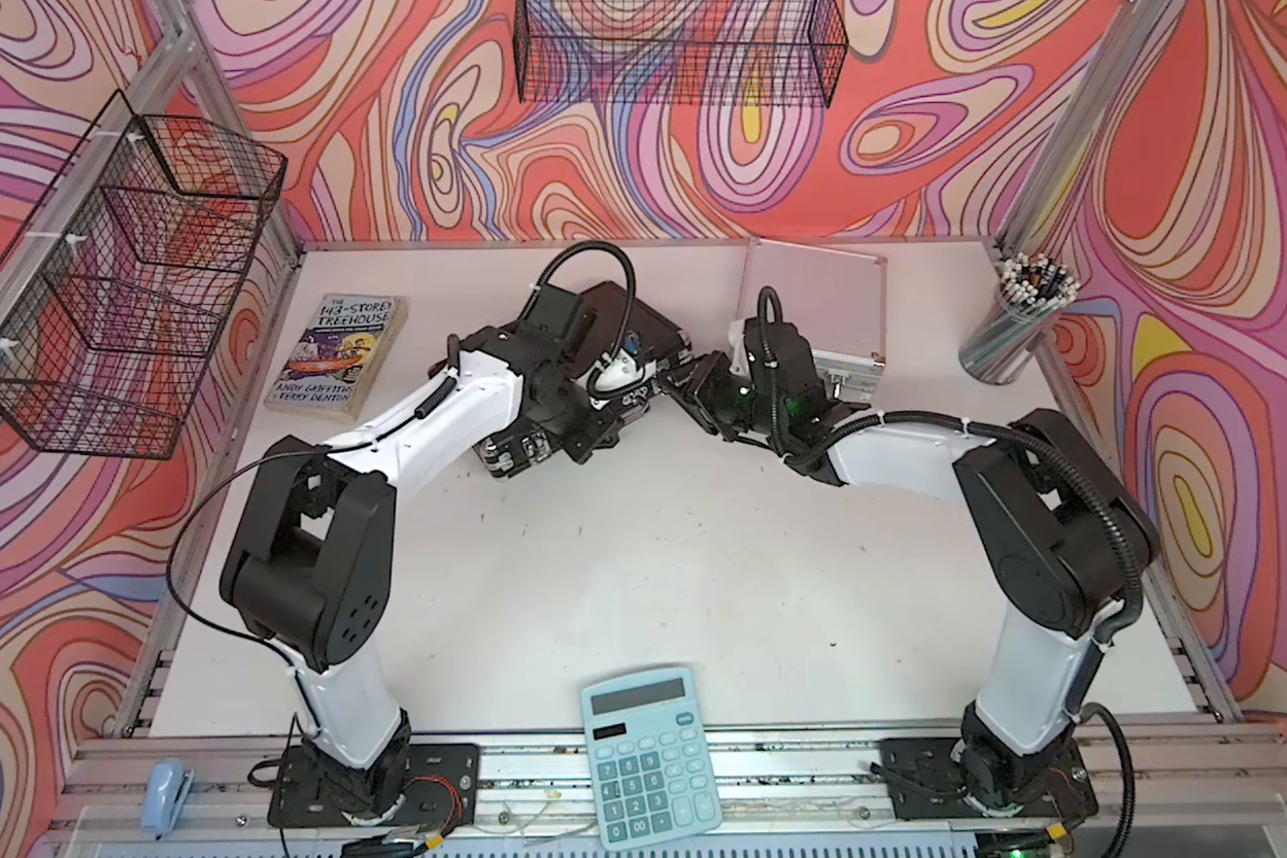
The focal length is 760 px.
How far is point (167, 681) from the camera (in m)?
0.81
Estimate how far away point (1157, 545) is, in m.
0.51
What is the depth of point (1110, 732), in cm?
71.5
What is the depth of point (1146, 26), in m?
0.95
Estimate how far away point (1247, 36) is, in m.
0.80
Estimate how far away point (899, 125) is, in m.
1.11
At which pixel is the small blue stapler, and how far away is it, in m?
(169, 783), 0.720 m
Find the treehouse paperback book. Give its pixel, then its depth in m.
(342, 350), 1.054 m
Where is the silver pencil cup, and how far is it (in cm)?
(1033, 290), 92.8 cm
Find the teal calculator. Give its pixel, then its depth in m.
(648, 760), 0.742 m
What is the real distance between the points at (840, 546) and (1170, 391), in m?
0.44
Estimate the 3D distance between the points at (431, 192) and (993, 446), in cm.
90.1
